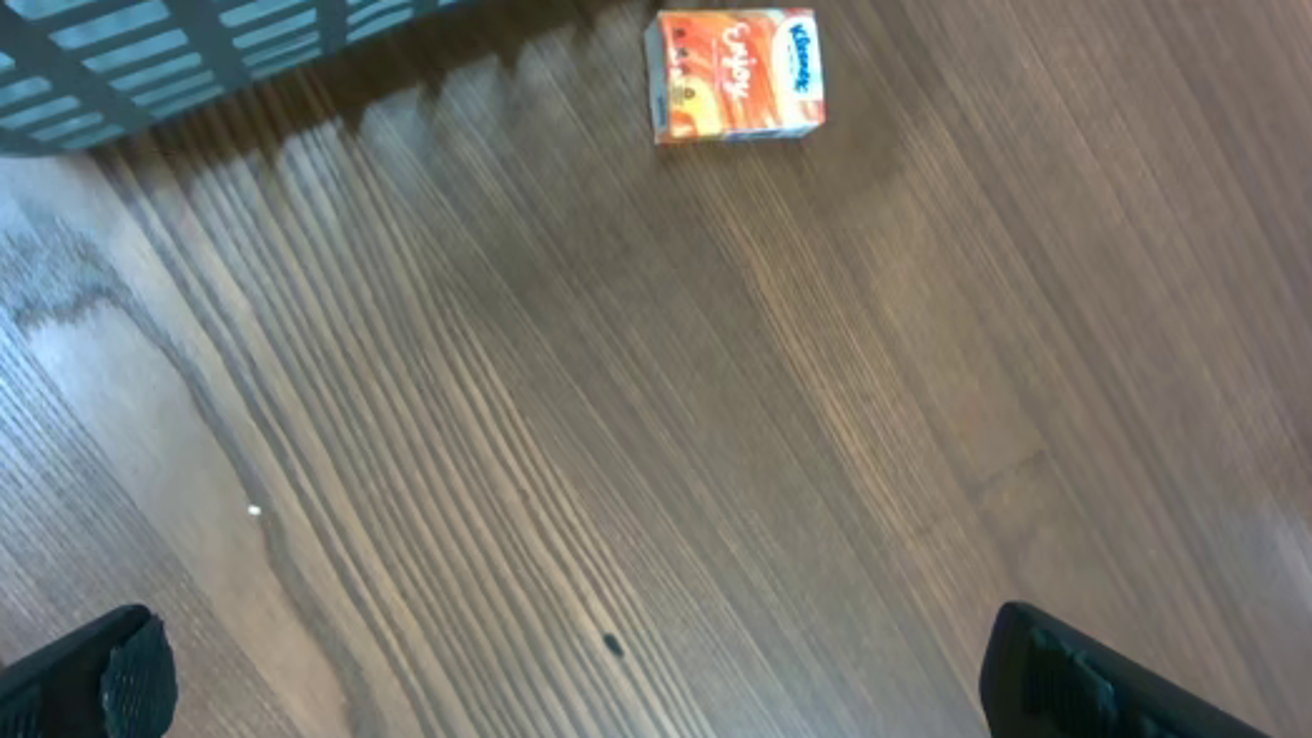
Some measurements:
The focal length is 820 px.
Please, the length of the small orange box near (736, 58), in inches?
3.0 inches
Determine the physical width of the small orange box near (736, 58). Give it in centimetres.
5.3 centimetres
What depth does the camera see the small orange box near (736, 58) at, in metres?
0.346 metres
